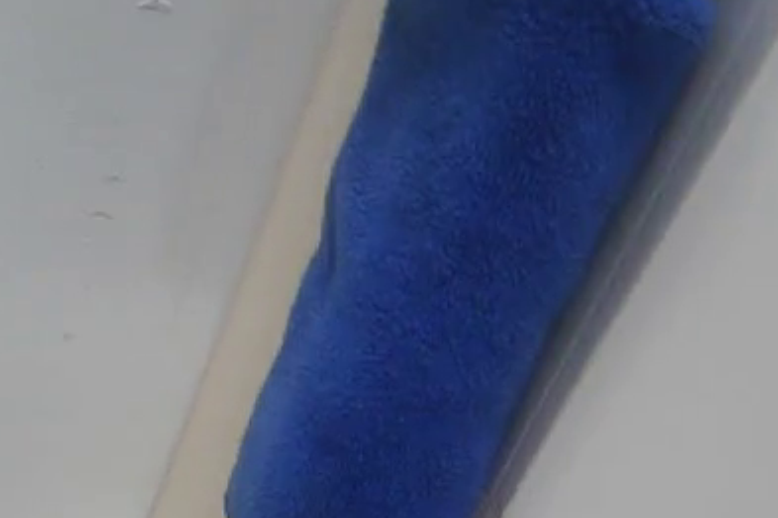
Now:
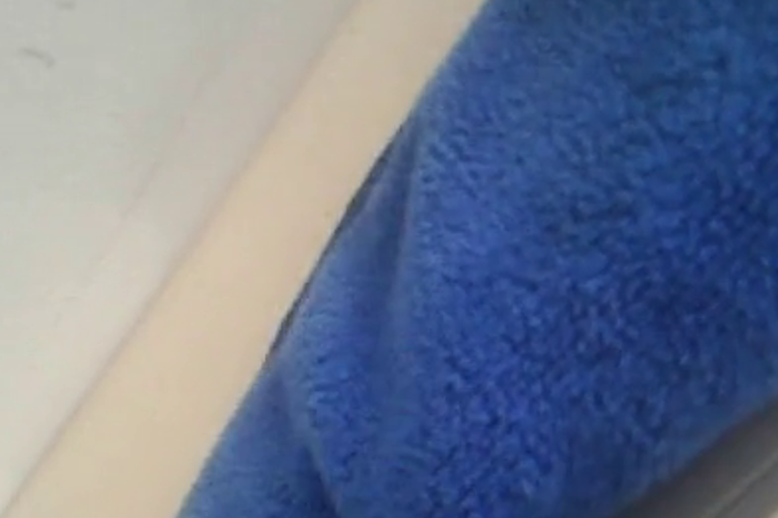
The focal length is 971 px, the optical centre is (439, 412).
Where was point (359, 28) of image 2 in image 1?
[313, 125]
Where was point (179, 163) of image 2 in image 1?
[214, 241]
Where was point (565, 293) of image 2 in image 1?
[408, 259]
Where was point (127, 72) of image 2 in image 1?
[169, 189]
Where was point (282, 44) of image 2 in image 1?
[265, 147]
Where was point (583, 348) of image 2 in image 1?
[423, 285]
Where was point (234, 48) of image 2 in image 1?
[234, 157]
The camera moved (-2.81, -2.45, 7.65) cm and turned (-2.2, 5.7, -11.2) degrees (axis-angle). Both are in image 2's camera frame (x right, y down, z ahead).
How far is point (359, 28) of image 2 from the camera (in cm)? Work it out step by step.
In image 1: (313, 125)
Lens distortion: small
With the camera's turn undone = (313, 125) rotated by (2.2, -5.7, 11.2) degrees = (276, 50)
Disparity in x = 276 − 359 = -83 px
Pixels from centre = 276 − 439 = -163 px
Depth = (focal length × move right − pixels from centre × move ahead) ÷ disparity = (971 × (-2.81) − (-163) × 7.65) ÷ (-83) = (-2728.51 − (-1246.95)) ÷ (-83) = -1481.56 ÷ (-83) = 17.9 cm
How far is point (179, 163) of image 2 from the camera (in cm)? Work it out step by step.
In image 1: (214, 241)
Lens distortion: small
With the camera's turn undone = (214, 241) rotated by (2.2, -5.7, 11.2) degrees = (151, 146)
Disparity in x = 151 − 179 = -28 px
Pixels from centre = 151 − 439 = -288 px
Depth = (focal length × move right − pixels from centre × move ahead) ÷ disparity = (971 × (-2.81) − (-288) × 7.65) ÷ (-28) = (-2728.51 − (-2203.2)) ÷ (-28) = -525.31 ÷ (-28) = 18.8 cm
